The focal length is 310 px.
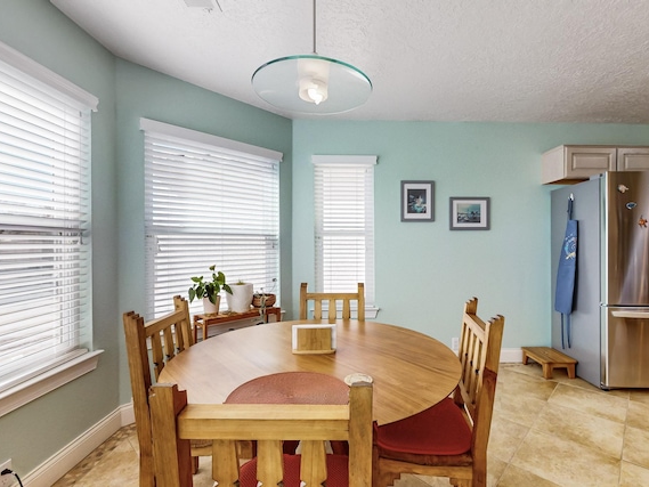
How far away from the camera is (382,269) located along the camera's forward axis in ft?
10.4

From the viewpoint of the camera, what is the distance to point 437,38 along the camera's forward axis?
188 centimetres

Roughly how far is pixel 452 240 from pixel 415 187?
66cm

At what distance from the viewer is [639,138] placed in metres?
3.16

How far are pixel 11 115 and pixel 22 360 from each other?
1182mm

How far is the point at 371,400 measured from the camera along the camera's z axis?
513mm

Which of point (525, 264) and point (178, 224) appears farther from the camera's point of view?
point (525, 264)

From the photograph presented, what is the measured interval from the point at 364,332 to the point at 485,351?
2.33 ft

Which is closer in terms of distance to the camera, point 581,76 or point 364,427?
point 364,427

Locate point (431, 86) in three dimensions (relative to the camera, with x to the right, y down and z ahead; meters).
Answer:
(0.85, -1.25, 2.46)

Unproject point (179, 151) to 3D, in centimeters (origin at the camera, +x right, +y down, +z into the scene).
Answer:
(-110, -71, 242)

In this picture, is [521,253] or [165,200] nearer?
[165,200]

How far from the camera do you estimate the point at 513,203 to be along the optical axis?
318 cm

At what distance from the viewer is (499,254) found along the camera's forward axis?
318cm

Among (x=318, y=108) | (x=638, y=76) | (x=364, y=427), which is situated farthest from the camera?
(x=638, y=76)

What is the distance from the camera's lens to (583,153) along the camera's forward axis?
2.85m

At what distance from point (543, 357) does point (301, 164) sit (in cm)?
295

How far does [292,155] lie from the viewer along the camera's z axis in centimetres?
314

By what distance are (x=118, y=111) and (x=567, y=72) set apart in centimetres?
315

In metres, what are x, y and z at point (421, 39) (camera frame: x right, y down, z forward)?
(0.59, -1.24, 1.90)

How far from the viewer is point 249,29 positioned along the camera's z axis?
72.4 inches

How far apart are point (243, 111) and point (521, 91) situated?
2330 millimetres

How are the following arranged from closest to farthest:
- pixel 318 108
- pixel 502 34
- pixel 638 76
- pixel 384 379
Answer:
pixel 384 379 → pixel 318 108 → pixel 502 34 → pixel 638 76
